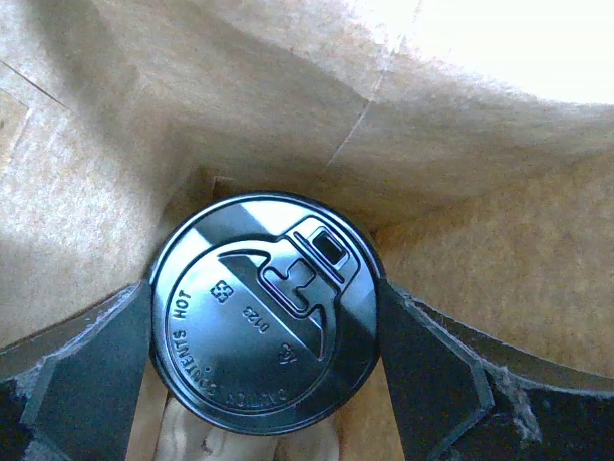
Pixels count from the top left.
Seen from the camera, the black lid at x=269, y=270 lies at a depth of 14.8 cm.
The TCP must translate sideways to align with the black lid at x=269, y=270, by 0.2 cm to the right.
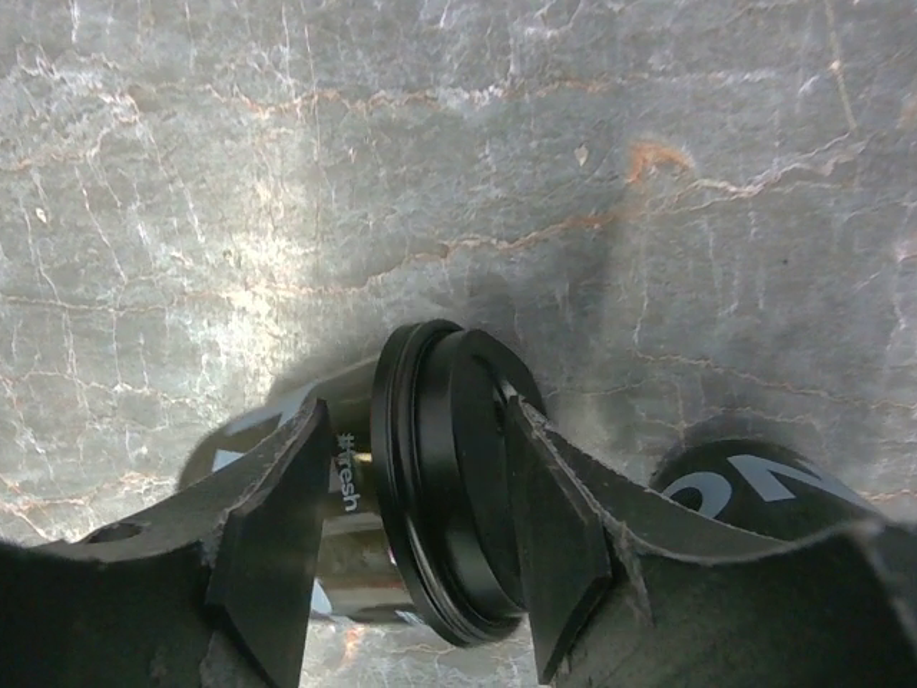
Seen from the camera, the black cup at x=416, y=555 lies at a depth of 14.7 cm.
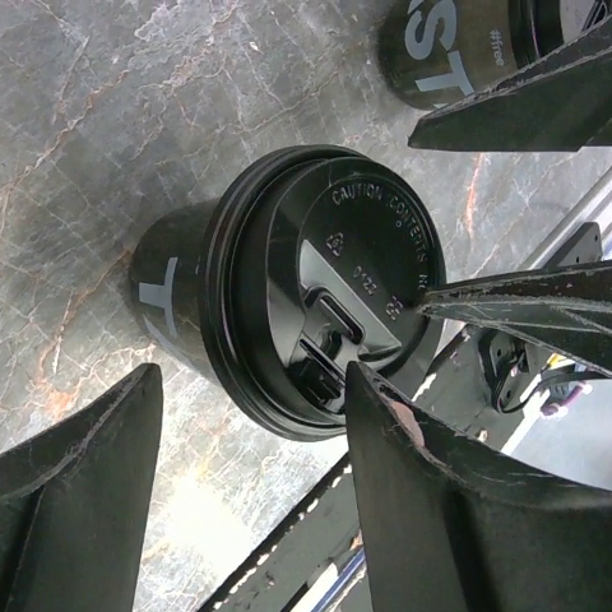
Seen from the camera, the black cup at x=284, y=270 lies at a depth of 14.3 cm.
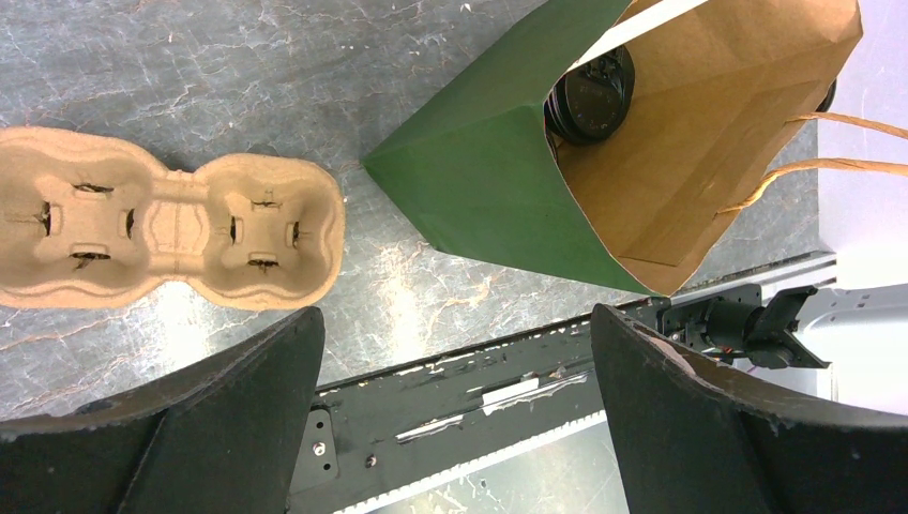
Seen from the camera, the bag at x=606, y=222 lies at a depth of 29.7 cm.
